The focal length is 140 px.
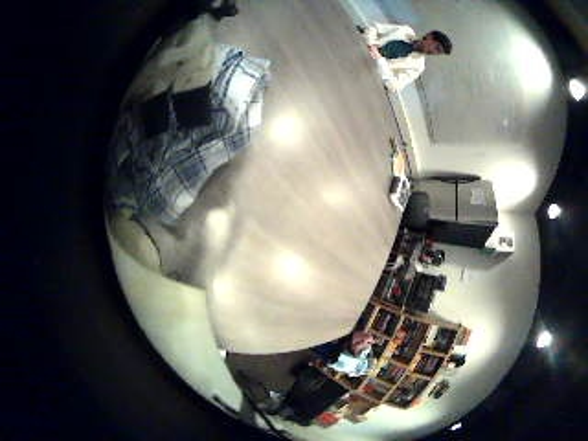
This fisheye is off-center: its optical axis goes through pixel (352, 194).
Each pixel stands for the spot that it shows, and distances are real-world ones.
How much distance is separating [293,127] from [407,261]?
94.28 inches

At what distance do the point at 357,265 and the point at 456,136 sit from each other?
1.933m

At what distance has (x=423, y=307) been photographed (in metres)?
1.305

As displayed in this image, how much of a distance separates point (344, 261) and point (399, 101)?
1869 millimetres

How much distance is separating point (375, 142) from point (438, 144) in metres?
1.619

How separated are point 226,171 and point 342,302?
0.524m

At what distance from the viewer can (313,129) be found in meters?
0.311

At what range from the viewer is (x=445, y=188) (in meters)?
1.983

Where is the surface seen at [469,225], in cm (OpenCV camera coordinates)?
(153.9, 40.7, 144.4)

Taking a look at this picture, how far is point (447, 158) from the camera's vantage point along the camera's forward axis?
1732mm

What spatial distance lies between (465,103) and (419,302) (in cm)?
249.4

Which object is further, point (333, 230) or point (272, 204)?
point (333, 230)

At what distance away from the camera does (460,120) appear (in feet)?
4.162

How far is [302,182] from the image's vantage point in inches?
11.74

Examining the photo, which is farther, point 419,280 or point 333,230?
point 419,280

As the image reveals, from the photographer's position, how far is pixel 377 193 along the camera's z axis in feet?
1.903

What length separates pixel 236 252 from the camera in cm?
18.6

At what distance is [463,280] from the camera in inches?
56.84

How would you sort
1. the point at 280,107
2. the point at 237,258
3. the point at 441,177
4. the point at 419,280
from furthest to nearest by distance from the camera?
the point at 441,177 → the point at 419,280 → the point at 280,107 → the point at 237,258

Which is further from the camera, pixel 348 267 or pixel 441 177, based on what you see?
pixel 441 177

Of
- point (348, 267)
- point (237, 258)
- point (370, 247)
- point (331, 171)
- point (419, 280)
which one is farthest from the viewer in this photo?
point (419, 280)

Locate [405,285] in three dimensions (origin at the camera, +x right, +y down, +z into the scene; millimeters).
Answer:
(809, 1407, 1797)

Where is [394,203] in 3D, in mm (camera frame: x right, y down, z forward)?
(219, 47, 708)
